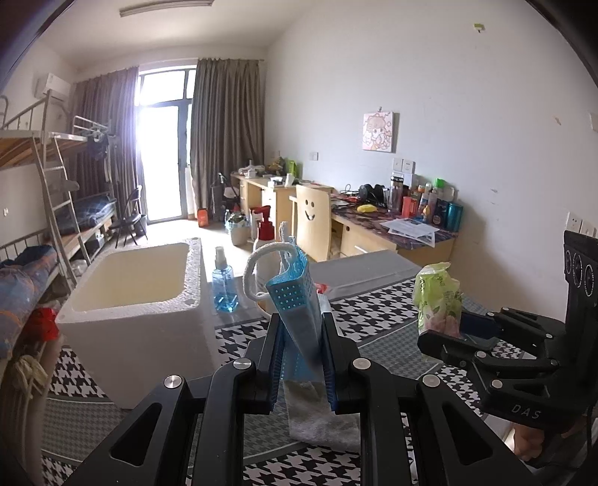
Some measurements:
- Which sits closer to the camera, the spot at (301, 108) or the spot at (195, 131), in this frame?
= spot at (301, 108)
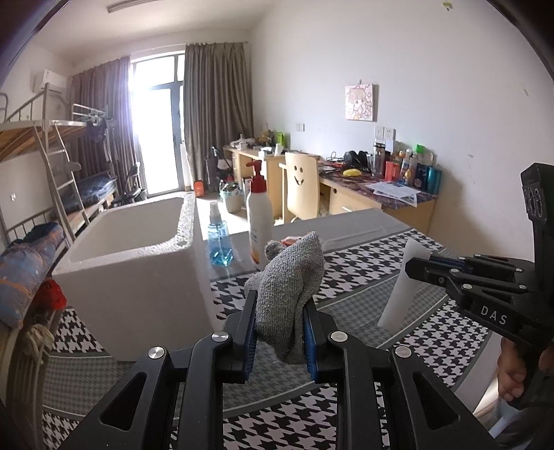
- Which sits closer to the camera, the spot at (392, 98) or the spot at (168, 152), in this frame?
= spot at (392, 98)
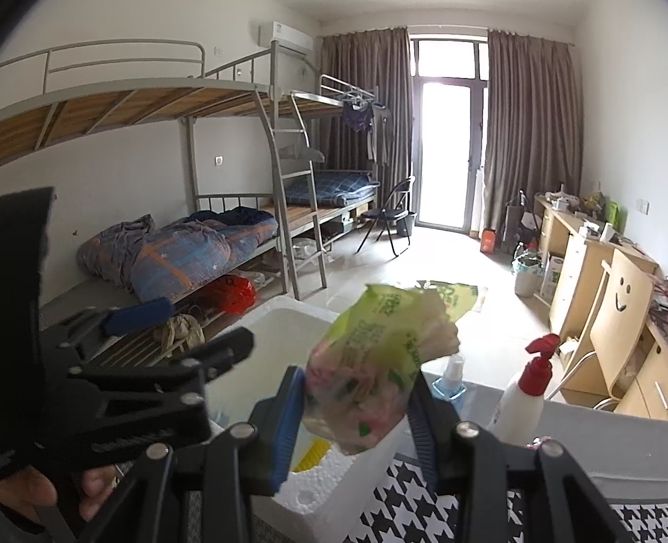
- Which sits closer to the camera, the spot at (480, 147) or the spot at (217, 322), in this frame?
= spot at (217, 322)
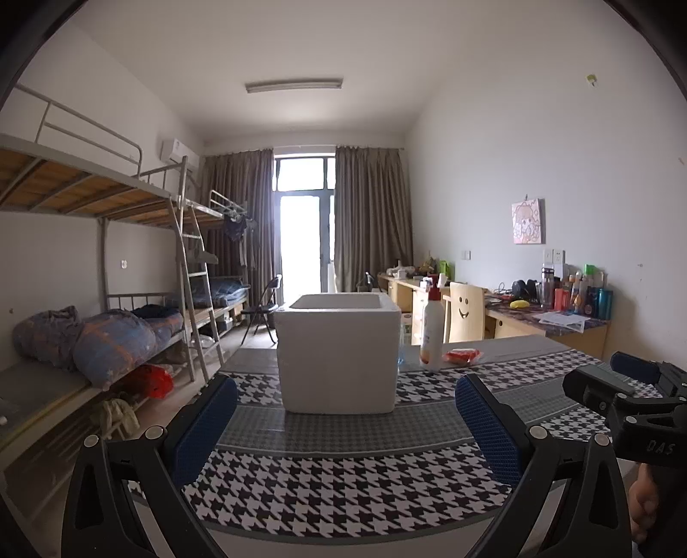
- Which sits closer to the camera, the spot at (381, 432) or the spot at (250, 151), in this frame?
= spot at (381, 432)
